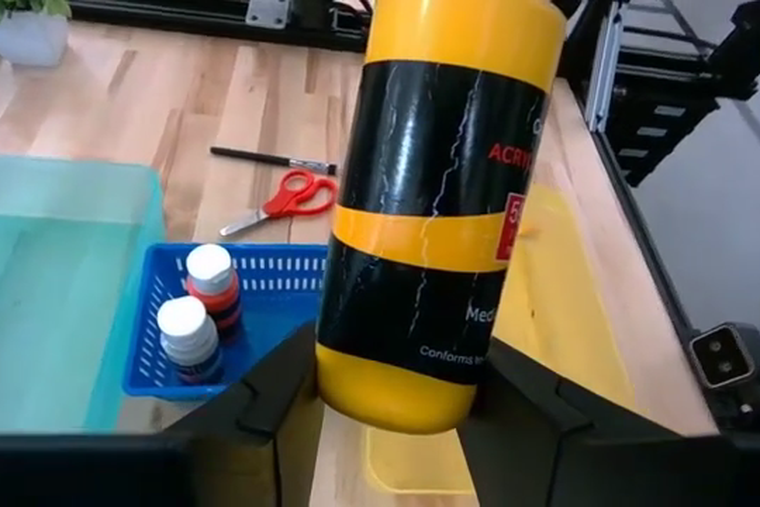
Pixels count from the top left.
If the only one of the silver-white cap at (209, 261) and the bottle at (462, 54) left unmoved is the one nearest the lens, is the silver-white cap at (209, 261) left unmoved?
no

If motion from the bottle at (462, 54)'s position to the silver-white cap at (209, 261)'s position continued one more equal step, would it end up to the left or right of the silver-white cap at (209, 261)?
left

Which way should the silver-white cap at (209, 261) be pushed to move it toward the nearest side edge of the photo, left or right?
left

In a camera coordinate system whose z axis points into the scene, would the bottle at (462, 54) sit at a lower z than the silver-white cap at (209, 261)?
yes

